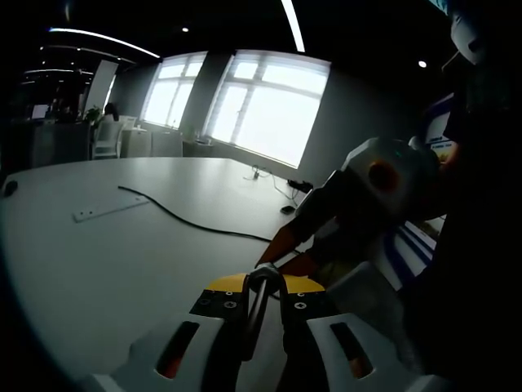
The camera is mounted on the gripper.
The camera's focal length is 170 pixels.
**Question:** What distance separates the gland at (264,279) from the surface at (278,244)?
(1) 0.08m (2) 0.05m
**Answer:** (2)

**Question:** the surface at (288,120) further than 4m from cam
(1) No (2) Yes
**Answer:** (1)

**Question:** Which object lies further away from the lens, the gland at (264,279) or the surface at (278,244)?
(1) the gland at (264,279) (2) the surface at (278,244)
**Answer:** (2)

